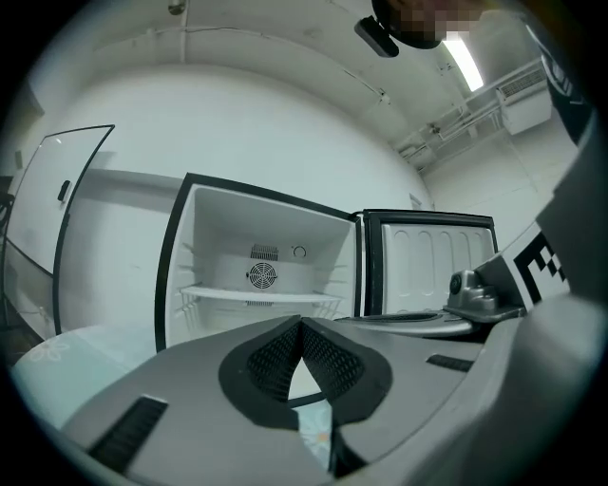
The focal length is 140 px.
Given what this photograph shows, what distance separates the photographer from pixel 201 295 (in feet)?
0.737

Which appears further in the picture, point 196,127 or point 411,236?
point 196,127

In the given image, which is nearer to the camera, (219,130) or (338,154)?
(219,130)

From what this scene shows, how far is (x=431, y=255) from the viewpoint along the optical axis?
265 mm

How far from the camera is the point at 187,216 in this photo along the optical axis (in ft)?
0.699

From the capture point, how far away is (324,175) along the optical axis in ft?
3.073

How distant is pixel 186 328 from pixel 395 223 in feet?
1.688

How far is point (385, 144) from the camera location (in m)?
1.603

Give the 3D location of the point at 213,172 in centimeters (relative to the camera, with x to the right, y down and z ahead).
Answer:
(-48.8, -38.0, 64.9)

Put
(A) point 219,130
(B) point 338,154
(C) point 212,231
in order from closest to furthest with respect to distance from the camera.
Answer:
(C) point 212,231, (A) point 219,130, (B) point 338,154

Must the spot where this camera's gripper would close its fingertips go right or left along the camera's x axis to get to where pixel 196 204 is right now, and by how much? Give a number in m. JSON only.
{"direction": "left", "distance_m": 0.218}

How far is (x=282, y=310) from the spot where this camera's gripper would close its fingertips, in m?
0.377

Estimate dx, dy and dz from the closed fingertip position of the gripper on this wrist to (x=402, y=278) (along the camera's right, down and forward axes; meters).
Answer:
(0.204, 0.024, 0.160)

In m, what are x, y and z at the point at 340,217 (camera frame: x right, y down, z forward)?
(0.088, -0.061, 0.339)

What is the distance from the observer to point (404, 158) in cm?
180.9

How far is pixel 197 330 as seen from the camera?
28.4 centimetres

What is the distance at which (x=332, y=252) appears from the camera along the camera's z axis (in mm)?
403

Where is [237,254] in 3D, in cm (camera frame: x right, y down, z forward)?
(-20.3, 3.7, 41.6)

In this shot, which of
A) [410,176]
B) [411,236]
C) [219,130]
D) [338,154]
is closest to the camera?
[411,236]

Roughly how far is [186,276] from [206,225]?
5.47 inches

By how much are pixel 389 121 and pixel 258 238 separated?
2.194 m

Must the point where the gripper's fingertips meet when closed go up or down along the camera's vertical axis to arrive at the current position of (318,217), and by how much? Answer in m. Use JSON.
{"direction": "up", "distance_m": 0.111}

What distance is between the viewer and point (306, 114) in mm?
1065

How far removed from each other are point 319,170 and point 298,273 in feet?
2.516

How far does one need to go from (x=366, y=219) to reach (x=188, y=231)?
1.225ft

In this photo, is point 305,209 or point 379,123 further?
point 379,123

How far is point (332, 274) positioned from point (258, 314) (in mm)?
256
